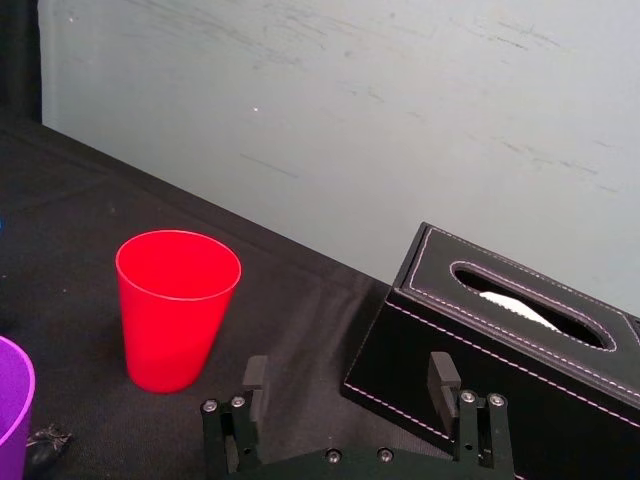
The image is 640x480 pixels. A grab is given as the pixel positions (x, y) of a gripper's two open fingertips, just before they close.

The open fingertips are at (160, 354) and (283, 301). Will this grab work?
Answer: No

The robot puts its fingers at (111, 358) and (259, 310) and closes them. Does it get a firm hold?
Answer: Yes

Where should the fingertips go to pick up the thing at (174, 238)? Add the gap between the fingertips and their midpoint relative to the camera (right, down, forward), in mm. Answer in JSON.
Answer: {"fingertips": [[92, 295], [249, 311]], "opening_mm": 85, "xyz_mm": [-84, 33, 224]}

